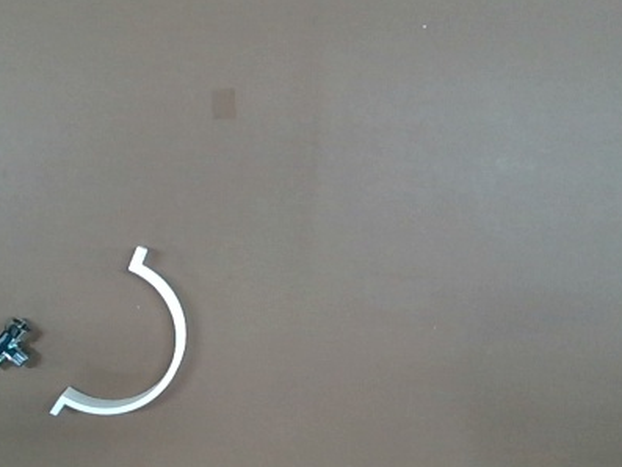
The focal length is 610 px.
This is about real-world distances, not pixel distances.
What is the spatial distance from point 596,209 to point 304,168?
0.992 feet

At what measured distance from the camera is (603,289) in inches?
25.91

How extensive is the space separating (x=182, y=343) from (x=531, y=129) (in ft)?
1.369

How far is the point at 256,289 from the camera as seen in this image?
2.044 ft

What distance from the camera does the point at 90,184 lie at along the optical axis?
604 mm

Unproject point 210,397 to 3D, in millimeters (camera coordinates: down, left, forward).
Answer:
(172, 105, 620)

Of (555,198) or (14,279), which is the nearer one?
(14,279)

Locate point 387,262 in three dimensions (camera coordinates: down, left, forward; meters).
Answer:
(0.031, -0.077, 0.636)

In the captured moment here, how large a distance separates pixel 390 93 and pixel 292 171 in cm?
12.6

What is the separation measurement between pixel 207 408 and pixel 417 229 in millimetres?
286

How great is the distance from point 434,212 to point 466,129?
0.089 meters

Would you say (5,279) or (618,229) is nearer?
(5,279)

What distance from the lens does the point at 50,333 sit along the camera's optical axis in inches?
23.71

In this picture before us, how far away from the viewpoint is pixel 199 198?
0.615m

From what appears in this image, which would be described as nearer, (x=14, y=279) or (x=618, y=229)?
(x=14, y=279)

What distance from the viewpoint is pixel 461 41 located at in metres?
0.639

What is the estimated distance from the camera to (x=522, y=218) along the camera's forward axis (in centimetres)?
64.9

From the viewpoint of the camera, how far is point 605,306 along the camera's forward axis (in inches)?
25.93

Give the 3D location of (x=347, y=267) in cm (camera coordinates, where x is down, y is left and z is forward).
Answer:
(3.5, -3.6, 63.2)

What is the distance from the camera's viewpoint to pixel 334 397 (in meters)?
0.633

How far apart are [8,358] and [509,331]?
51.9 cm
